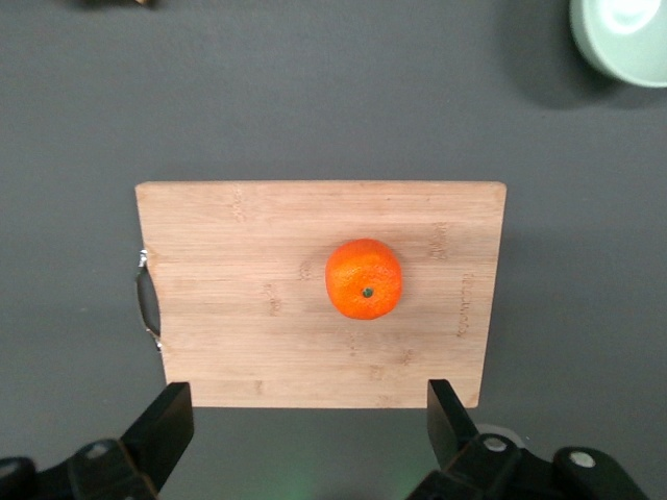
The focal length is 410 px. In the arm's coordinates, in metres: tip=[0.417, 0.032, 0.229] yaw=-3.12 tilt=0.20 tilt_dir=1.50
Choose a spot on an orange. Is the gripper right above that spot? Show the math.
Orange: at (362, 273)
Where the gripper would land: (328, 265)
Offset right in the picture ≈ 0.028 m
Offset up in the picture ≈ 0.000 m
Picture right, in the arm's axes = (cos(yaw), sin(yaw)) = (cos(-3.12), sin(-3.12)) = (-1.000, -0.022)
Picture up, in the arm's axes = (-sin(yaw), cos(yaw)) = (0.022, -1.000)
Move = offset right × picture right + offset up × picture up = 0.028 × (-1.000, -0.022) + 0.000 × (0.022, -1.000) = (-0.028, -0.001) m
New position = tip + move = (0.417, 0.032) + (-0.028, -0.001) = (0.389, 0.031) m
Length of the move = √((-0.028)² + (-0.001)²) = 0.028 m
Lined up (within 0.02 m)? 0.028 ≥ 0.02, so no
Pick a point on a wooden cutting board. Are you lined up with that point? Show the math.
Wooden cutting board: at (255, 333)
Where the gripper would land: (328, 265)
Offset right in the picture ≈ -0.077 m
Offset up in the picture ≈ -0.083 m
Picture right, in the arm's axes = (cos(yaw), sin(yaw)) = (cos(-3.12), sin(-3.12)) = (-1.000, -0.022)
Picture up, in the arm's axes = (-sin(yaw), cos(yaw)) = (0.022, -1.000)
Move = offset right × picture right + offset up × picture up = -0.077 × (-1.000, -0.022) + (-0.083) × (0.022, -1.000) = (0.075, 0.085) m
New position = tip + move = (0.417, 0.032) + (0.075, 0.085) = (0.492, 0.117) m
Length of the move = √(0.075² + 0.085²) = 0.113 m
Lined up (within 0.02 m)? 0.113 ≥ 0.02, so no
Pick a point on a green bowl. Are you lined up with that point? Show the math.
Green bowl: at (619, 33)
Where the gripper would land: (328, 265)
Offset right in the picture ≈ 0.236 m
Offset up in the picture ≈ 0.179 m
Picture right, in the arm's axes = (cos(yaw), sin(yaw)) = (cos(-3.12), sin(-3.12)) = (-1.000, -0.022)
Picture up, in the arm's axes = (-sin(yaw), cos(yaw)) = (0.022, -1.000)
Move = offset right × picture right + offset up × picture up = 0.236 × (-1.000, -0.022) + 0.179 × (0.022, -1.000) = (-0.232, -0.184) m
New position = tip + move = (0.417, 0.032) + (-0.232, -0.184) = (0.185, -0.152) m
Length of the move = √((-0.232)² + (-0.184)²) = 0.296 m
Lined up (within 0.02 m)? 0.296 ≥ 0.02, so no
